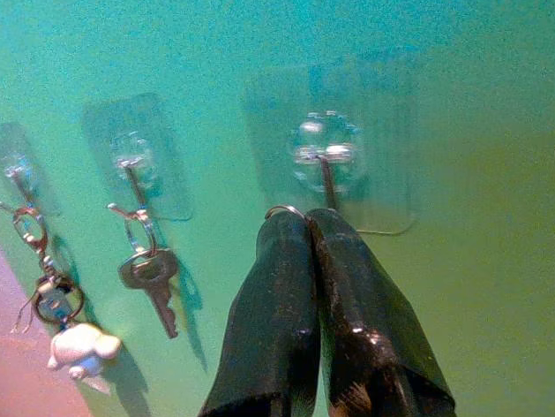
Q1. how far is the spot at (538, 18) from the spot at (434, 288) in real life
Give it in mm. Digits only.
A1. 78

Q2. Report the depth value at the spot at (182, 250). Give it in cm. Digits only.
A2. 16.6

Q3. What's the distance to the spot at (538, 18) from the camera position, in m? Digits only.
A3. 0.077

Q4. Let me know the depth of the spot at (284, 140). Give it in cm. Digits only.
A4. 11.8

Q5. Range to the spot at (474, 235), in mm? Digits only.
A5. 103

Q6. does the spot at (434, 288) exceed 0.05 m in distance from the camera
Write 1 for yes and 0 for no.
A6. 1

